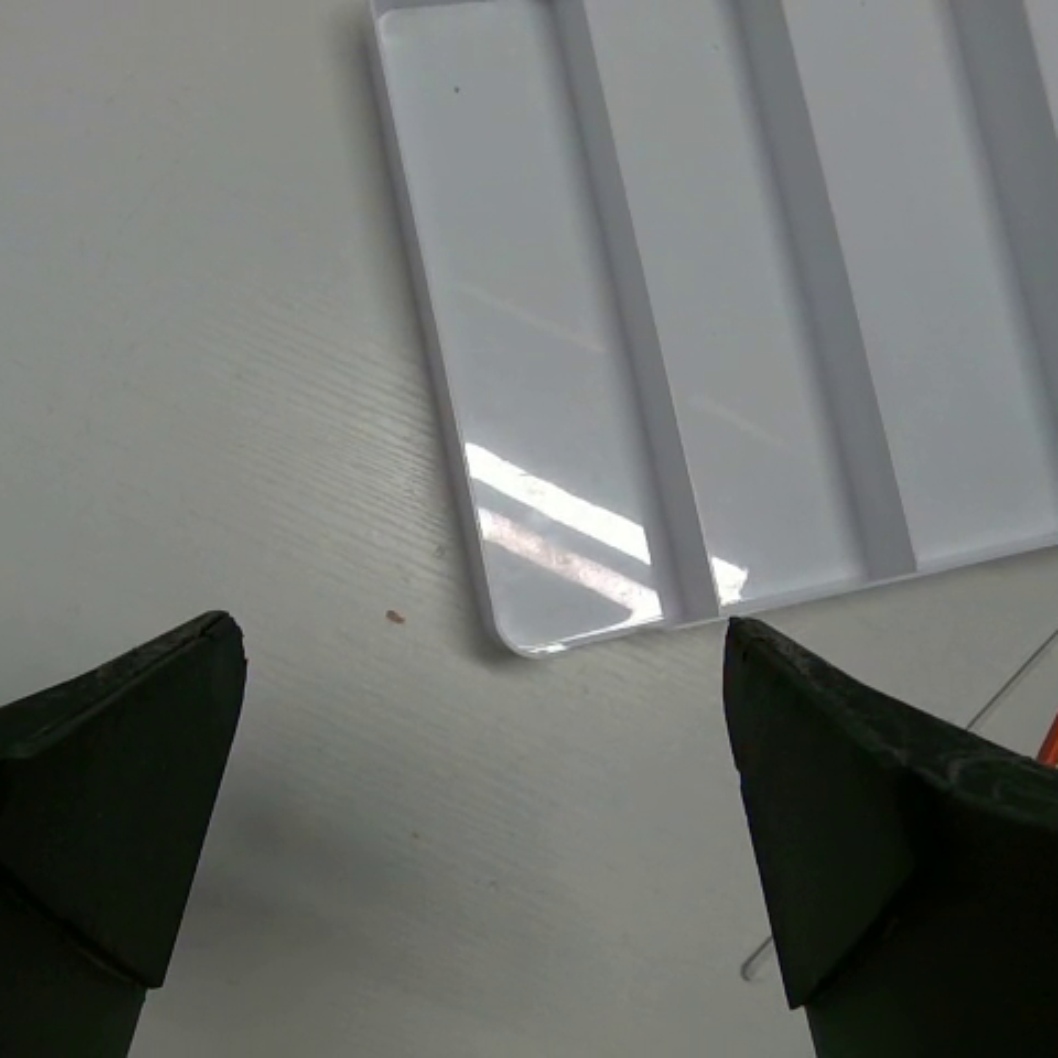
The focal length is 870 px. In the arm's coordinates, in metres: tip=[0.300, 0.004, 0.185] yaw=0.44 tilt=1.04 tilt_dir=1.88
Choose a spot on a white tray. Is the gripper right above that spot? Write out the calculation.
White tray: at (770, 265)
Spot straight below the gripper: (401, 649)
Error right in the picture ~ 0.147 m
Error up in the picture ~ 0.157 m
Picture right, in the arm's axes = (cos(yaw), sin(yaw)) = (cos(0.44), sin(0.44)) = (0.905, 0.426)
Picture up, in the arm's axes = (-sin(yaw), cos(yaw)) = (-0.426, 0.905)
Move = error right * picture right + error up * picture up = 0.147 * (0.905, 0.426) + 0.157 * (-0.426, 0.905) = (0.066, 0.205) m
New position = tip + move = (0.300, 0.004) + (0.066, 0.205) = (0.366, 0.209) m
Distance to move = sqrt(0.066**2 + 0.205**2) = 0.215 m
Lined up (within 0.02 m)? 0.215 >= 0.02, so no
